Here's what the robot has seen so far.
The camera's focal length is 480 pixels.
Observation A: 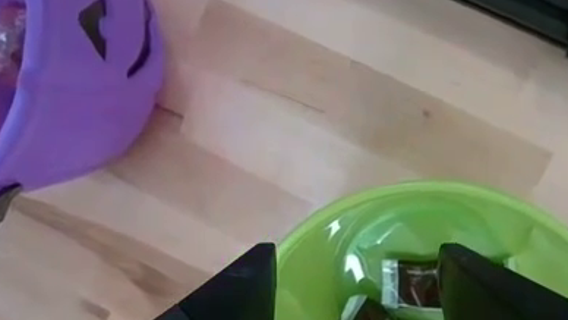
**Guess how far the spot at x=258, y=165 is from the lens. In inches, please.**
11.8 inches

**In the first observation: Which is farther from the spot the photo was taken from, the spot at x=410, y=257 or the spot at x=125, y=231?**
The spot at x=125, y=231

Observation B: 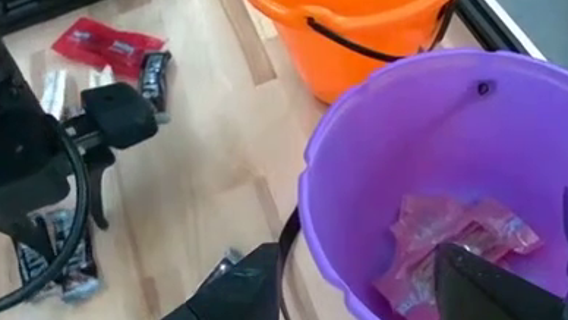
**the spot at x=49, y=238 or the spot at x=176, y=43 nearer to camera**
The spot at x=49, y=238

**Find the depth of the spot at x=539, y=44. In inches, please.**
57.6 inches

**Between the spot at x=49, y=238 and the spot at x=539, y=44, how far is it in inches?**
59.9 inches

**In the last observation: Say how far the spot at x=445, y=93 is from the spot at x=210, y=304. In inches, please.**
9.7 inches

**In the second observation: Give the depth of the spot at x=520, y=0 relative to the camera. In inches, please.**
61.8 inches

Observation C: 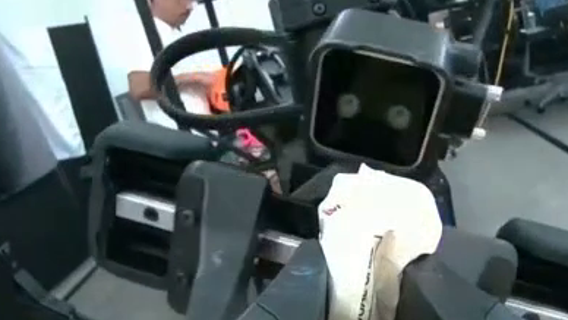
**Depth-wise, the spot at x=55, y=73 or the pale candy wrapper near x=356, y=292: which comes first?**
The pale candy wrapper near x=356, y=292

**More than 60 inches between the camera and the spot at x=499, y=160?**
Yes

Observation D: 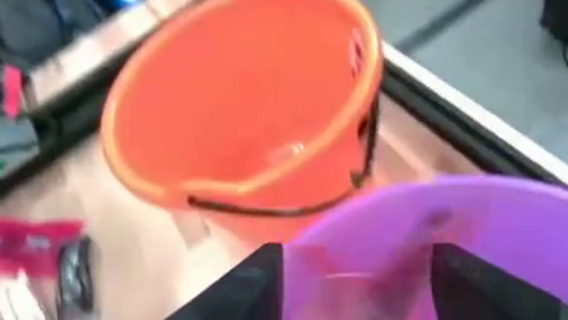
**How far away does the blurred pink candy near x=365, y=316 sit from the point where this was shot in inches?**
9.4 inches

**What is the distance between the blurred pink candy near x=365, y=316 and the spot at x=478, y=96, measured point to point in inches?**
52.8 inches

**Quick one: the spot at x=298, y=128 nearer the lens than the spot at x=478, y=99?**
Yes

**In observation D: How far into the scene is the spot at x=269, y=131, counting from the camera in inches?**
15.2 inches

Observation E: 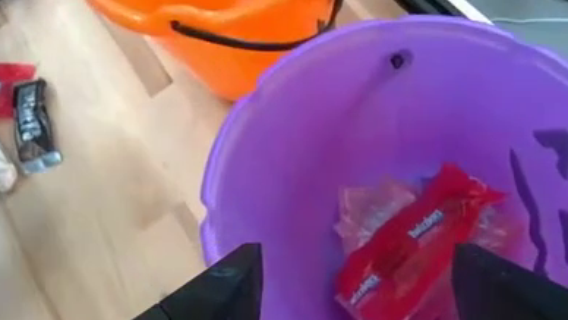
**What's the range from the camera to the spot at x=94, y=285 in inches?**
13.7 inches

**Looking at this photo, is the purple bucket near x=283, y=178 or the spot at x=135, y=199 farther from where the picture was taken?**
The spot at x=135, y=199

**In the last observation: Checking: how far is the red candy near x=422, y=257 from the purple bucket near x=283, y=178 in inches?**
3.8 inches

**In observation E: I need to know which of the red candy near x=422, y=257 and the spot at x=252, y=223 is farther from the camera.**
The red candy near x=422, y=257

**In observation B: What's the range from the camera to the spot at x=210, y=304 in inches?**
2.9 inches

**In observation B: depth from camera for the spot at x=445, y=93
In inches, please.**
11.2 inches

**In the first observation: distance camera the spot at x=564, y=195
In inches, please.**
10.0 inches

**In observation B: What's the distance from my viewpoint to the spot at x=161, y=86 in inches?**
18.6 inches

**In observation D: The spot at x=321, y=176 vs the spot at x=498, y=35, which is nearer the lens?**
The spot at x=321, y=176

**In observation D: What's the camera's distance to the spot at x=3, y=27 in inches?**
90.9 inches

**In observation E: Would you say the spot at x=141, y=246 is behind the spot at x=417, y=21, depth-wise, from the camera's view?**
Yes

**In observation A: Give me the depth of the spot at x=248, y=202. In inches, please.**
11.9 inches

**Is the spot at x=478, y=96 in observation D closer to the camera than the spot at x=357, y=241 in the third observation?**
No

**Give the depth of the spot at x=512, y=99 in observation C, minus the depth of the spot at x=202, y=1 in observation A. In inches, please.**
160.8 inches

